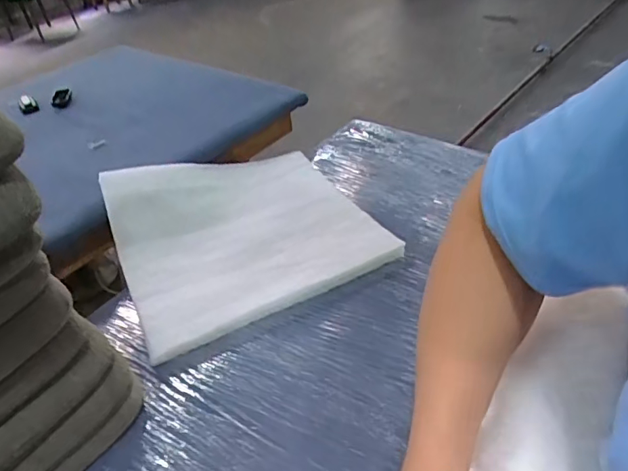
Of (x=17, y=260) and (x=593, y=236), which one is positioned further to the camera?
(x=17, y=260)

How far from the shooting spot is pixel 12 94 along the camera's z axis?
5.054 feet

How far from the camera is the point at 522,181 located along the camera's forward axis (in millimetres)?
323

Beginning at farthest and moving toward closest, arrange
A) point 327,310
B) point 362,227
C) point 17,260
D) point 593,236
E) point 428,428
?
point 362,227
point 327,310
point 17,260
point 428,428
point 593,236

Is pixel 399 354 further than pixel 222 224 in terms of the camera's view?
No

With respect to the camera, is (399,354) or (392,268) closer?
(399,354)

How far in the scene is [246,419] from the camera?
0.82 meters

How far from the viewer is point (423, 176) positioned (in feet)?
4.31

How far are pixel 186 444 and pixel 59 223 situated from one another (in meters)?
0.63

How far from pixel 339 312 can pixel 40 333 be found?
53.7 centimetres

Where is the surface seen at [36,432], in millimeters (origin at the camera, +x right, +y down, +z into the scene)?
(-380, 269, 675)

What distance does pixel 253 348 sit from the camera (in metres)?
0.94

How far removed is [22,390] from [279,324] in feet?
1.50

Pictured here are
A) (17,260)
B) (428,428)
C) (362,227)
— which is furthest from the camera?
(362,227)

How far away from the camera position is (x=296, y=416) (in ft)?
2.68

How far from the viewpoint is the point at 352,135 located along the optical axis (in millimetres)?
1511

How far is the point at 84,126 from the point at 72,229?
1.808 ft

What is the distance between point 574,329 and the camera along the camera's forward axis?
1.350 ft

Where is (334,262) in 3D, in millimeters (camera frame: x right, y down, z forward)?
(44, 59, 1055)

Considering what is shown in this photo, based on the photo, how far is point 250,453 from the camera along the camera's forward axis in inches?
30.41

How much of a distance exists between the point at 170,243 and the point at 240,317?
0.885 feet

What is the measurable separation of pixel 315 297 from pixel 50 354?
1.656 ft

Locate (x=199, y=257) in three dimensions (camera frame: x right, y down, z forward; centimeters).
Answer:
(-25.4, 4.9, 109.9)
